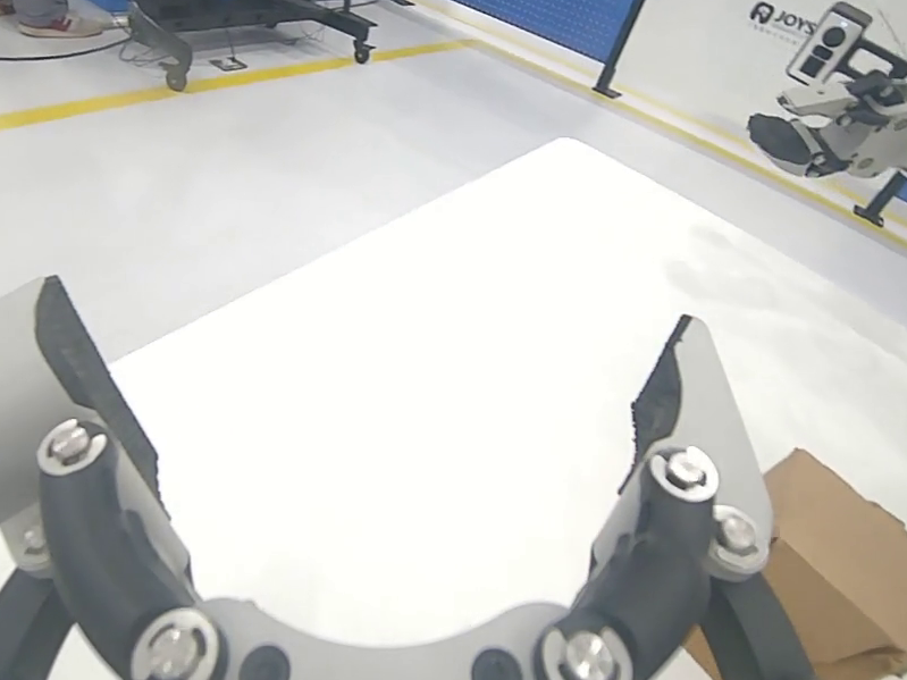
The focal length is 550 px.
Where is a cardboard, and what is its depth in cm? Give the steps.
Location: (848, 571)
Opposite edges: (790, 454), (905, 673)
Size in pixels = √((905 − 790)² + (673 − 454)²) = 247 px
Physical size ≈ 10.8 cm
Distance from the camera = focal length × physical size ÷ size in pixels = 550 × 10.8 ÷ 247 = 24.0 cm
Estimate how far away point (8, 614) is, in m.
0.073
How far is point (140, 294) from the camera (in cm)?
117.0
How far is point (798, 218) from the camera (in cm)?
230.5
